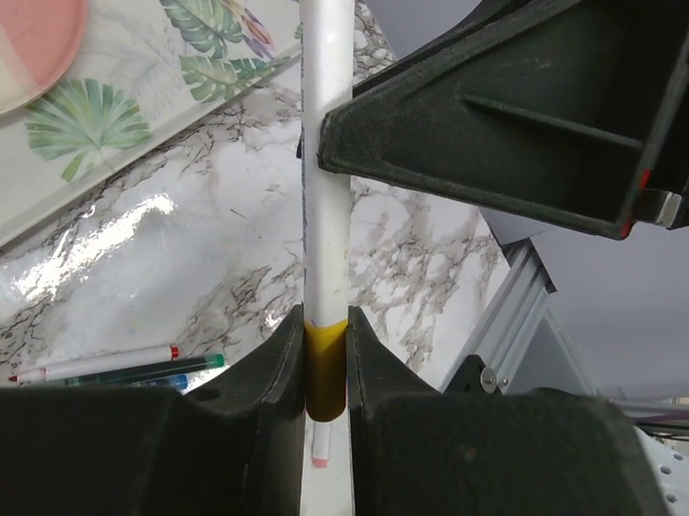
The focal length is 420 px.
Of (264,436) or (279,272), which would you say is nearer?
(264,436)

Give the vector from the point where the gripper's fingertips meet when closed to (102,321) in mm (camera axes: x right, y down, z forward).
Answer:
(-143, 17, 106)

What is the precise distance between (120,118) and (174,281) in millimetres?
113

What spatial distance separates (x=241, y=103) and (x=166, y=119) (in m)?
0.071

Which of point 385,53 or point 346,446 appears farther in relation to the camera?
point 385,53

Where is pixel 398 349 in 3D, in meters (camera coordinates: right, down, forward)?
(0.050, 0.084, 0.407)

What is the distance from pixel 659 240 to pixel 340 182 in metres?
0.541

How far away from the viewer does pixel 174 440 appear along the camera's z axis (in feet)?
0.135

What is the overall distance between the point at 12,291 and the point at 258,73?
0.796 feet

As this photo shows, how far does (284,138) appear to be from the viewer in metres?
0.367

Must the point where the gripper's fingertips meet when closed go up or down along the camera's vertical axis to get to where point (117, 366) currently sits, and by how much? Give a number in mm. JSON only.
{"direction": "down", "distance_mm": 43}

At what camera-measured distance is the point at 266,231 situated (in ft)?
1.111

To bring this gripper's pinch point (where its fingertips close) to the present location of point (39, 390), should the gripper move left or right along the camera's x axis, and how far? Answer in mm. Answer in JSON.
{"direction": "left", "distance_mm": 19}

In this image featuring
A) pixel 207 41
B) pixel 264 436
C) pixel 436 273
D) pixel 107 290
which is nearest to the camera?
pixel 264 436

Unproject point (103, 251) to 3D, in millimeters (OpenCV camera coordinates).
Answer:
(-153, -8, 263)

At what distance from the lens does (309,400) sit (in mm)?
119

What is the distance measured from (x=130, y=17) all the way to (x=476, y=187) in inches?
11.93

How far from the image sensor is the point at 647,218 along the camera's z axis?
111 mm

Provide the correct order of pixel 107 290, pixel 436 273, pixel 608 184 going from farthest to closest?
pixel 436 273 > pixel 107 290 > pixel 608 184

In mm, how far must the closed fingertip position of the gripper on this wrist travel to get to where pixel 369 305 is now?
246

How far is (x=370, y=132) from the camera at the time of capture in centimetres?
9.5

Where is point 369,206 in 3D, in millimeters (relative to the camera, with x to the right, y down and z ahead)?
(22, -56, 416)

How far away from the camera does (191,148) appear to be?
1.020 feet

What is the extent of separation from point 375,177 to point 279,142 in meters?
0.284

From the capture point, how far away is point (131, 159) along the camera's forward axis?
26.6 cm

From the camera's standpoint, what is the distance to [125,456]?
33 mm
